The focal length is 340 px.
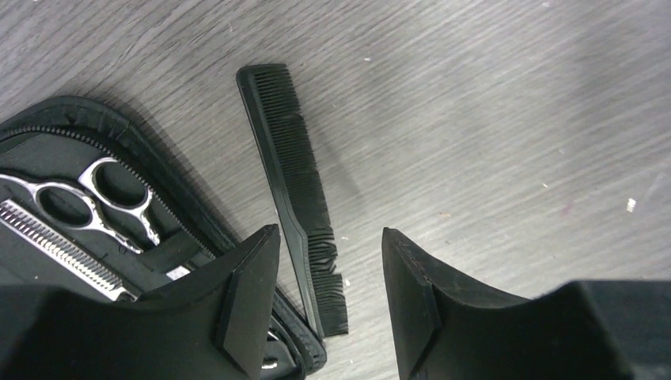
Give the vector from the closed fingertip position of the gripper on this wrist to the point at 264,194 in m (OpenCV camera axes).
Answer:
(-0.031, -0.017, 0.016)

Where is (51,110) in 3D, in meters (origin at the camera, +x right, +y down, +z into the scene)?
(-0.109, -0.031, 0.130)

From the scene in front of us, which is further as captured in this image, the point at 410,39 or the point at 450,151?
the point at 450,151

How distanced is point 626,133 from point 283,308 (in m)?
0.20

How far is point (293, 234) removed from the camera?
0.17 m

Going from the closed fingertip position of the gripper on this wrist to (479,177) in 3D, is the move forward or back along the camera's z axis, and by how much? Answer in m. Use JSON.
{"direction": "forward", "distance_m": 0.018}

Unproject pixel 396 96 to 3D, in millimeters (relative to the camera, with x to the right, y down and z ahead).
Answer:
(26, -40, 145)

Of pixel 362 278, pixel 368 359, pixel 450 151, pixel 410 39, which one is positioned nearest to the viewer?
pixel 410 39

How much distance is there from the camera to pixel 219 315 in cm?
7.2

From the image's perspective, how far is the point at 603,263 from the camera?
0.20 meters

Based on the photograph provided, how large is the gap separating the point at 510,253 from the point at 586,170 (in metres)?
0.06

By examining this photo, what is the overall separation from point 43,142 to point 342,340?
0.19 meters

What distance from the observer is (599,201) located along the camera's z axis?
0.18 m

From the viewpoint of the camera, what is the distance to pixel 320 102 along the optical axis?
14.4 centimetres

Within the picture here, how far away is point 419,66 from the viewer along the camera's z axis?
0.455 feet

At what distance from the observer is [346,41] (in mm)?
132

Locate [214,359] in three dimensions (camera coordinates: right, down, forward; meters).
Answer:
(-0.025, 0.034, 0.069)

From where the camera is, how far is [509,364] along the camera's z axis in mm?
47

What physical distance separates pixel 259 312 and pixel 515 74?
0.449 ft

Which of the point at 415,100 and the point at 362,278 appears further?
the point at 362,278

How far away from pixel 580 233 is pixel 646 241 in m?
0.04

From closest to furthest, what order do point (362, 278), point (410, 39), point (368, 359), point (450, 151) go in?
point (410, 39) → point (450, 151) → point (362, 278) → point (368, 359)

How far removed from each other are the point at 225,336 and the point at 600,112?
178 millimetres

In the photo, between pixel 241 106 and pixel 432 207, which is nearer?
pixel 241 106

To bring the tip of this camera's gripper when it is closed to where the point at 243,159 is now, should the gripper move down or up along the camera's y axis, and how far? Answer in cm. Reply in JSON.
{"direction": "up", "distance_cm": 3.2}

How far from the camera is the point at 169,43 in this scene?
129 millimetres

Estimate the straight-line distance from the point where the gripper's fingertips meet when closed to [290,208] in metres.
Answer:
0.03
